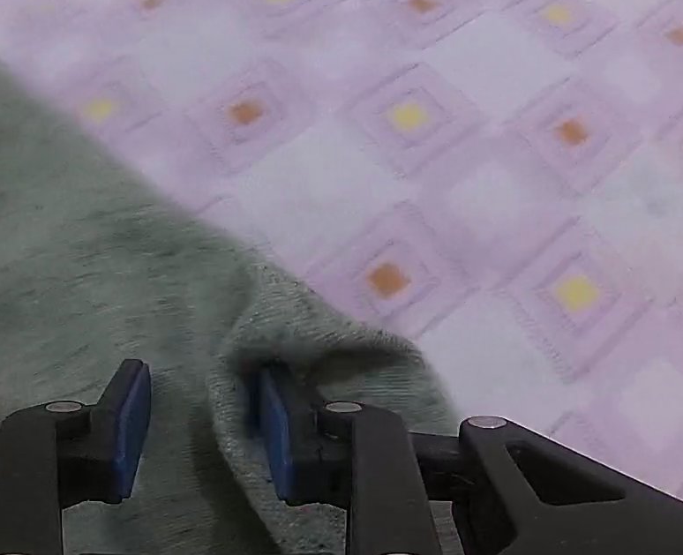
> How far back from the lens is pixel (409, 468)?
About 3.3 inches from the camera.
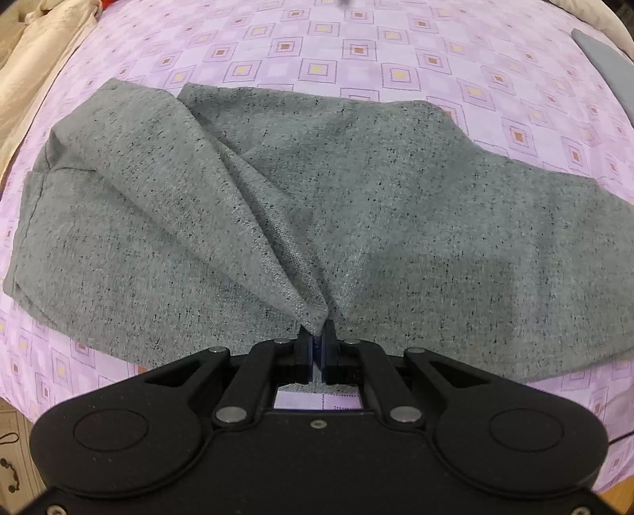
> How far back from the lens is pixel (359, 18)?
About 10.2 inches from the camera.
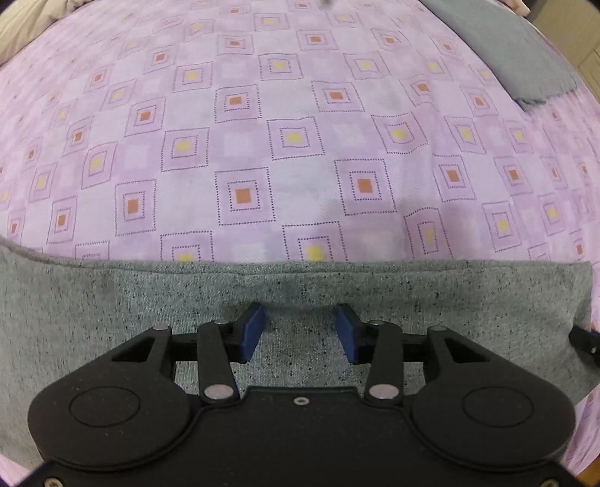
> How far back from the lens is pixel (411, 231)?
About 6.5 inches from the camera.
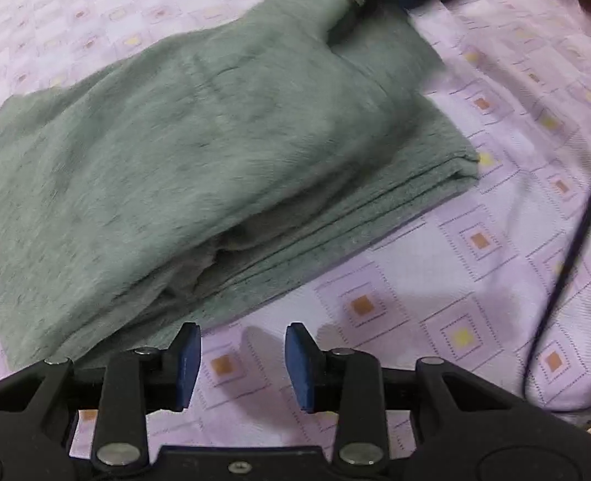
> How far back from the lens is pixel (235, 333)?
About 7.1 inches from the camera.
